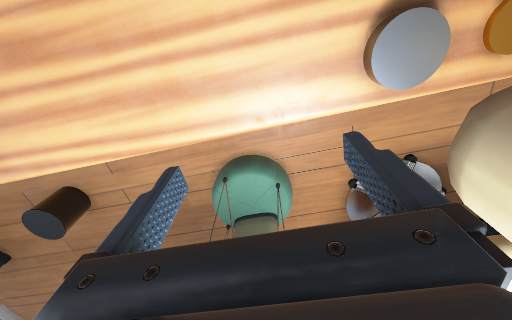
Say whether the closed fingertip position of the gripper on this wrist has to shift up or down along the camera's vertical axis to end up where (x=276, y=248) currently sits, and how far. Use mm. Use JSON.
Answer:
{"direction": "down", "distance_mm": 22}

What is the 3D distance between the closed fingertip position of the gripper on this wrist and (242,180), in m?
1.162

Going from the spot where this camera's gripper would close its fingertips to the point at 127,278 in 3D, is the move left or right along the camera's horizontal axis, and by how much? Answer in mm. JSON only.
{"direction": "left", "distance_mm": 39}

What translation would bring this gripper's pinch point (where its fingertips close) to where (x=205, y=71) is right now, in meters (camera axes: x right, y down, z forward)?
(-0.081, -0.139, 0.191)

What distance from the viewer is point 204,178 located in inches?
61.64

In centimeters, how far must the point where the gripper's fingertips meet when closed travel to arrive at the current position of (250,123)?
23.9

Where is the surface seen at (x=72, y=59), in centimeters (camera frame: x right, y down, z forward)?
(-28.1, -15.4, 34.0)

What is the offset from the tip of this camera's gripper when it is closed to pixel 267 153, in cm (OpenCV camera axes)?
(7.3, -4.4, 130.8)

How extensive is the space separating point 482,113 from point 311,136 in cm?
94.9

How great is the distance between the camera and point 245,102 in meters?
0.365

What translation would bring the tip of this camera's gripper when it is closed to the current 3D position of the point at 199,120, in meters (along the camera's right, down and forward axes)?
(-0.100, -0.070, 0.229)

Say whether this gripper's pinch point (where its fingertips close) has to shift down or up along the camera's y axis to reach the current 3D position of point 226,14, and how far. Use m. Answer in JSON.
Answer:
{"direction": "up", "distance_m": 0.203}

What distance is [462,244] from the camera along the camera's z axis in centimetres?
5.0

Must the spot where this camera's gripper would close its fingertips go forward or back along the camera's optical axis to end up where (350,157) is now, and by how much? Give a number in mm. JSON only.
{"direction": "back", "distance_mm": 19}

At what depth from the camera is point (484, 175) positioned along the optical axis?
0.426 meters

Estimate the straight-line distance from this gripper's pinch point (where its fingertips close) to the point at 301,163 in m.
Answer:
1.371

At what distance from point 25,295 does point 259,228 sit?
2.803 m

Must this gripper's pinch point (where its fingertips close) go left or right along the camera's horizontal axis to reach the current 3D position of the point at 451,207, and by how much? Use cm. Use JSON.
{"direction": "right", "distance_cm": 6.0}

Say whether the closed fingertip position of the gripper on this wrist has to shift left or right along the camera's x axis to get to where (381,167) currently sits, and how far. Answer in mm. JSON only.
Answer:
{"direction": "right", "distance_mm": 54}

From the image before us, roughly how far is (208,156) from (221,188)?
26.4cm
